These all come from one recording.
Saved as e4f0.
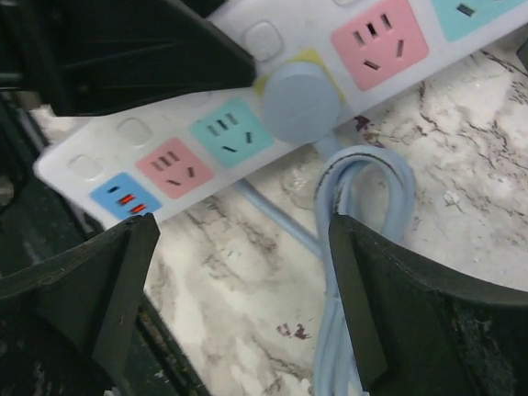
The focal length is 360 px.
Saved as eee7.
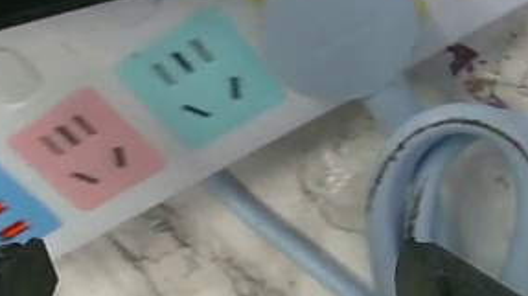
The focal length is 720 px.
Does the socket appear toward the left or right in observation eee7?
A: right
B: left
B: left
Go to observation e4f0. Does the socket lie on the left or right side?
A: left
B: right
A: left
